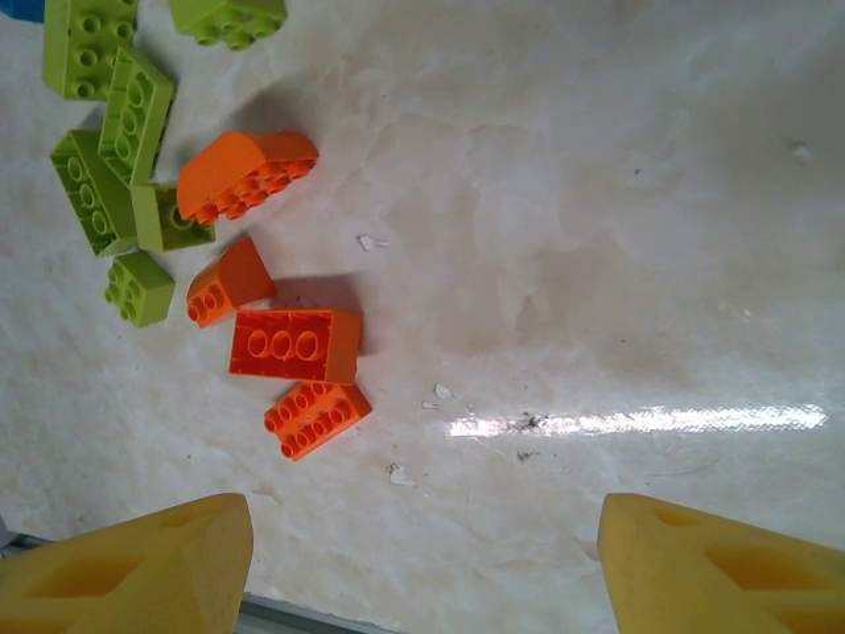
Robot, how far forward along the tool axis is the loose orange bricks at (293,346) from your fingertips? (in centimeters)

13.8cm

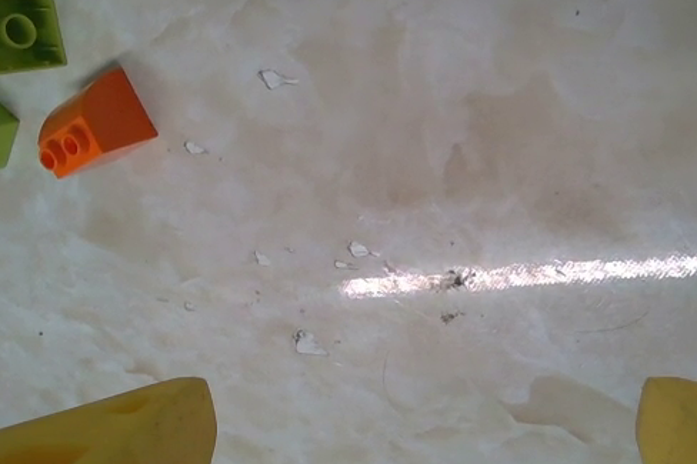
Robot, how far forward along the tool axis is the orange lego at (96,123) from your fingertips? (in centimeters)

13.7cm

